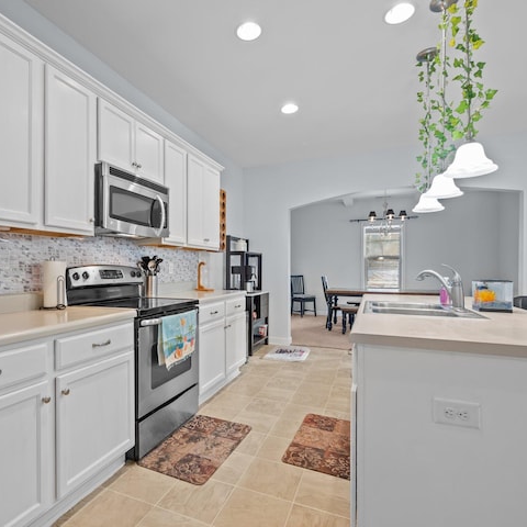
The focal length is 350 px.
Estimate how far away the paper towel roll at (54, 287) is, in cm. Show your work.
Endpoints: (54, 260), (53, 308)
True span ≈ 28.5 cm
Apparent span = √((54 − 53)² + (308 − 260)²) = 48 px
Distance = focal length × true span ÷ apparent span = 350 × 28.5 ÷ 48 = 207.8 cm
